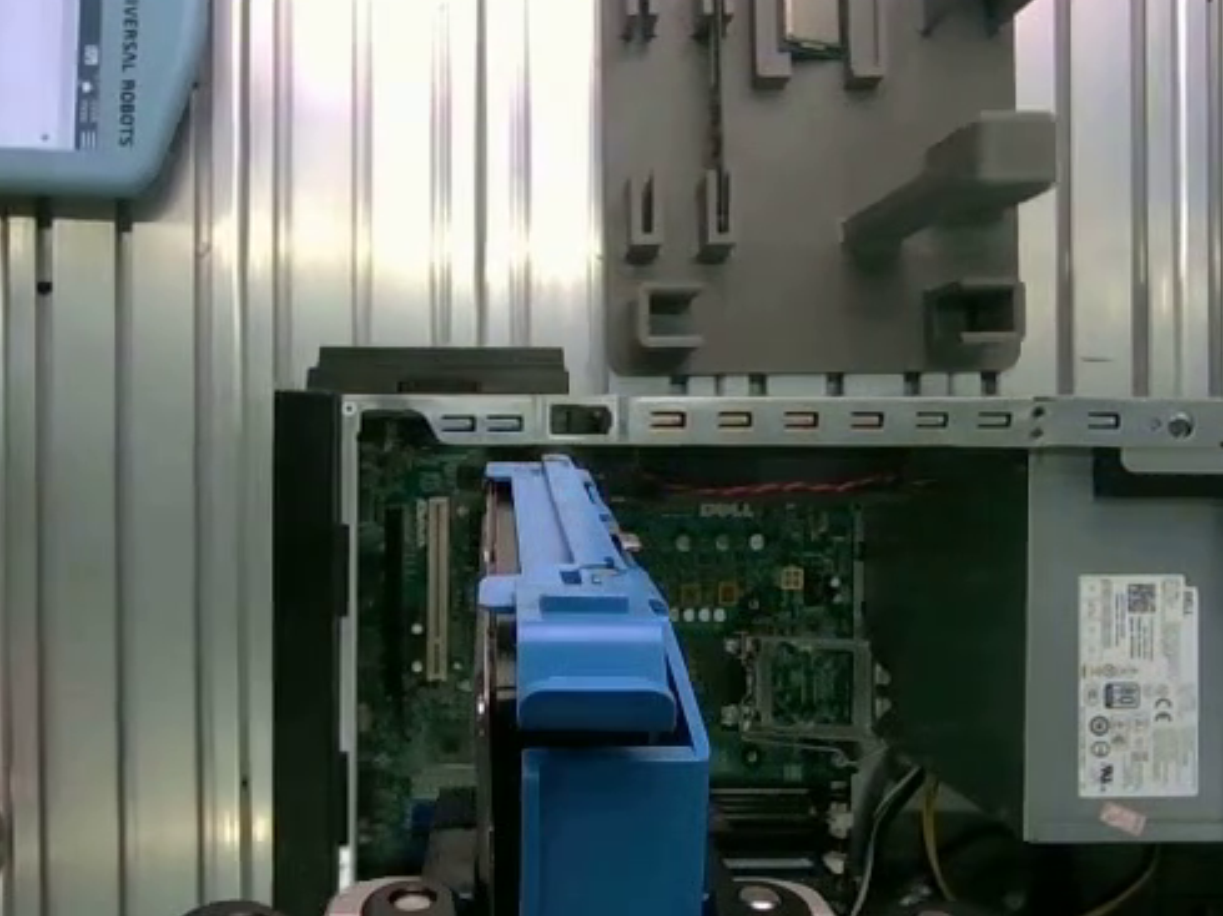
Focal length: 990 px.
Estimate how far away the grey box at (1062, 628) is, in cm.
34.6
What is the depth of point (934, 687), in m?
0.411
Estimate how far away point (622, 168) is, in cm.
49.3
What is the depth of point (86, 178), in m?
0.460
